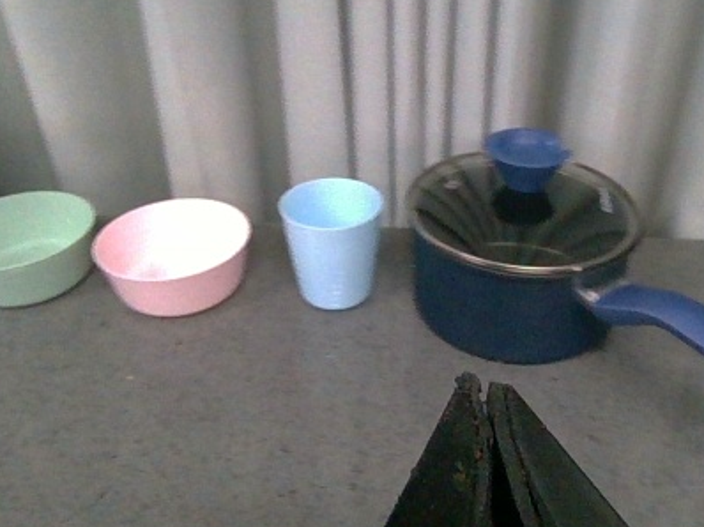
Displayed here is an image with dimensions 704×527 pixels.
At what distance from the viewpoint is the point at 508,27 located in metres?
0.525

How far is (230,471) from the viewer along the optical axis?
42.4 centimetres

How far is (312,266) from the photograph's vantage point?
1.724 ft

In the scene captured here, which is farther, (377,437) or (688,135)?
(688,135)

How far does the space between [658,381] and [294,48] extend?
14.40 inches

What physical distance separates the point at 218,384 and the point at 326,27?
0.907ft

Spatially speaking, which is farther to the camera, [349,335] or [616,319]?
[349,335]

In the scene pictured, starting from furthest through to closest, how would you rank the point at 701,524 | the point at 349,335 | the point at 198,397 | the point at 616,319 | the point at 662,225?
the point at 662,225 → the point at 349,335 → the point at 198,397 → the point at 616,319 → the point at 701,524

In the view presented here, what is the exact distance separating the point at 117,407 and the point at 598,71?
437 mm

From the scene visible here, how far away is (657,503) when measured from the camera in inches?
15.32

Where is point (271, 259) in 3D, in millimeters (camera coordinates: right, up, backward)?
(-68, 4, -612)

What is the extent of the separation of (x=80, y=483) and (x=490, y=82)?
409mm

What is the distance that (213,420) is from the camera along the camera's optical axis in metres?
0.460

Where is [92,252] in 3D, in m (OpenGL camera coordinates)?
(-0.194, 0.009, -0.548)

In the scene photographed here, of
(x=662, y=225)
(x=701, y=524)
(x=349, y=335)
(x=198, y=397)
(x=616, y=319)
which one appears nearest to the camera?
(x=701, y=524)

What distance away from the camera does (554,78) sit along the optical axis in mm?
584

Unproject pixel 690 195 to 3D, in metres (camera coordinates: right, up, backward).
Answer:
(0.304, 0.061, -0.607)

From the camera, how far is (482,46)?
532 mm

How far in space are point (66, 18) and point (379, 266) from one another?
1.068 feet

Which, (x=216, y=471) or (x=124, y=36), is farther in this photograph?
(x=124, y=36)

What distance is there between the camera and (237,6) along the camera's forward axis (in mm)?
572

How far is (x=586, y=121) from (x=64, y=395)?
1.479 feet

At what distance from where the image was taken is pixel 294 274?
0.591 meters
